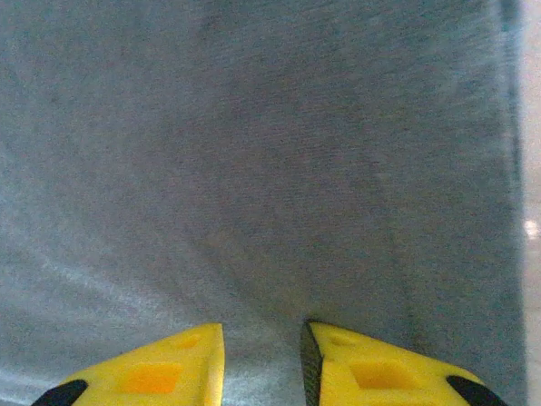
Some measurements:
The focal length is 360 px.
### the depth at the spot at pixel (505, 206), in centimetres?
6.7 cm

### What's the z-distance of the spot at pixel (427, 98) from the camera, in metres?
0.062 m

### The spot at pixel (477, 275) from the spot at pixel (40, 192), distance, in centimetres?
10.5 cm

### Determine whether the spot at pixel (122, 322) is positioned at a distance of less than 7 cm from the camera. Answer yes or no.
No

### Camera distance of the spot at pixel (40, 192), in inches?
3.5 in

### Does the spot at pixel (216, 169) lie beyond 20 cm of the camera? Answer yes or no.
No

